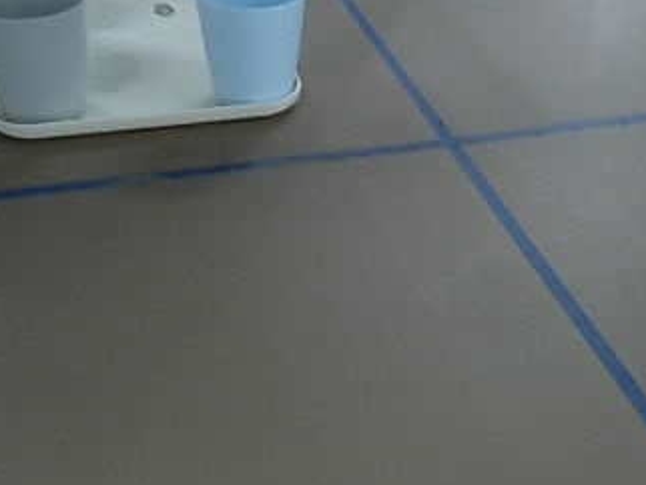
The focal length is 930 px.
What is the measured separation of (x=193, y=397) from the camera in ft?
1.48

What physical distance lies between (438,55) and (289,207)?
9.95 inches

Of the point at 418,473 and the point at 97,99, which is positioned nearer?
the point at 418,473

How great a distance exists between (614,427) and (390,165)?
25.2 centimetres

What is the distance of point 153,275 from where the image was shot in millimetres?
525

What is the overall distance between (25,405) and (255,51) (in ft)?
0.98

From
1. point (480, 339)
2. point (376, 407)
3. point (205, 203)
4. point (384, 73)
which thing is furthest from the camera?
point (384, 73)

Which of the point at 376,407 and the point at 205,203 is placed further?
the point at 205,203

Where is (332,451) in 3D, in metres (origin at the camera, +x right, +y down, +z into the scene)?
(0.004, 0.096, 0.426)

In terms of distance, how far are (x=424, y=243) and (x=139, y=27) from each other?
1.187 ft

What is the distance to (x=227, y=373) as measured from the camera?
1.523 feet

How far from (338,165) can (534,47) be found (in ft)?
0.85

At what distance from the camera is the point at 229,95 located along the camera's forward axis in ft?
2.20

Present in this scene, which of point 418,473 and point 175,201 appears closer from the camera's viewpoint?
point 418,473

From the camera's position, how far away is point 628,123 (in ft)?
2.23

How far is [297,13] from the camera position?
64.1 cm

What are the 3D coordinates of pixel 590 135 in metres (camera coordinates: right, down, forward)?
(0.194, -0.078, 0.664)

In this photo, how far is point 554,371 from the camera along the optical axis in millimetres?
469

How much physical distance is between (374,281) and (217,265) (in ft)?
0.29

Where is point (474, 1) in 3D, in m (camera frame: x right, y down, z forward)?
(0.140, -0.224, 0.855)

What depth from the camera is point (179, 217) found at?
1.870 feet

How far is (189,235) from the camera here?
557mm

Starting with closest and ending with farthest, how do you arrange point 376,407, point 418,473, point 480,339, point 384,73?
point 418,473 → point 376,407 → point 480,339 → point 384,73
